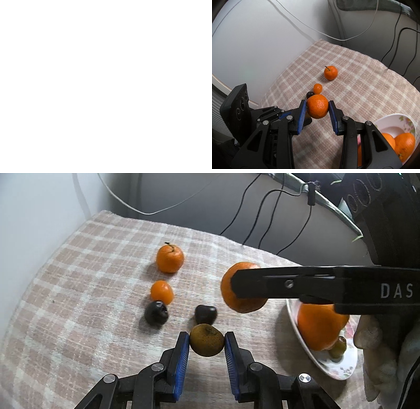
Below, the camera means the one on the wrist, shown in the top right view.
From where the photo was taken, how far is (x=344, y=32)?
36.2cm

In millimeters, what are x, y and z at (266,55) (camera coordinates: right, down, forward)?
(-194, -101, 253)

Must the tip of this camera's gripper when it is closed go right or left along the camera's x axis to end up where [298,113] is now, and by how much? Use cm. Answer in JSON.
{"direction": "left", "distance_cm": 2.1}

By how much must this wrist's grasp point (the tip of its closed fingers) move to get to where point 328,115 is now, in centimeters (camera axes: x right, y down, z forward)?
(2.6, 4.1, 4.2)

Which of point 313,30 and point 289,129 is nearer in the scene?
point 289,129

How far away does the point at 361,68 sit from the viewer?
194mm

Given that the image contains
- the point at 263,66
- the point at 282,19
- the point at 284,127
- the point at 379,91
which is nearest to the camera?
the point at 284,127

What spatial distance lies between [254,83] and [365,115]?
406 mm

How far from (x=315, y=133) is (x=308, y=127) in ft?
0.075

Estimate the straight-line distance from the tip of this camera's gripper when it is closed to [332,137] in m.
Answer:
0.091

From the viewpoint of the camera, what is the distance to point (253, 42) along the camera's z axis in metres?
0.193

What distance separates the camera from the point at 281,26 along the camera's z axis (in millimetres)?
226

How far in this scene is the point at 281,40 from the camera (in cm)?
26.0

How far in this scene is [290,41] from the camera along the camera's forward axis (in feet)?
0.937

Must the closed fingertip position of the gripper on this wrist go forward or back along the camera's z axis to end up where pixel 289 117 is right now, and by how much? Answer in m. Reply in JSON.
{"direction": "back", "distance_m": 0.054}

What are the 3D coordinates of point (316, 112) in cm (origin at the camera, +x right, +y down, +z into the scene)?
(-0.1, 4.3, 10.7)

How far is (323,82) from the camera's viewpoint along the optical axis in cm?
22.3

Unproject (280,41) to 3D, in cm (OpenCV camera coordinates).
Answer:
(-14.0, -15.7, 25.7)

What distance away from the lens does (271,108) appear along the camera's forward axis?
162mm

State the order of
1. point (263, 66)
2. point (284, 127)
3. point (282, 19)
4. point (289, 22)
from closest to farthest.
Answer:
point (284, 127)
point (282, 19)
point (289, 22)
point (263, 66)

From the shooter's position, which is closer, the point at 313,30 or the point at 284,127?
the point at 284,127

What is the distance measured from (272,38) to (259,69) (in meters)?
0.133

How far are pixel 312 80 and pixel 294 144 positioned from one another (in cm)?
19.3

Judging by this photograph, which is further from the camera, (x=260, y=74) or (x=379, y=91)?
(x=260, y=74)

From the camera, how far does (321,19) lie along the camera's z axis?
0.965 ft

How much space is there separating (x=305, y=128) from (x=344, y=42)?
0.486m

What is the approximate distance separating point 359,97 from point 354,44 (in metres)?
0.341
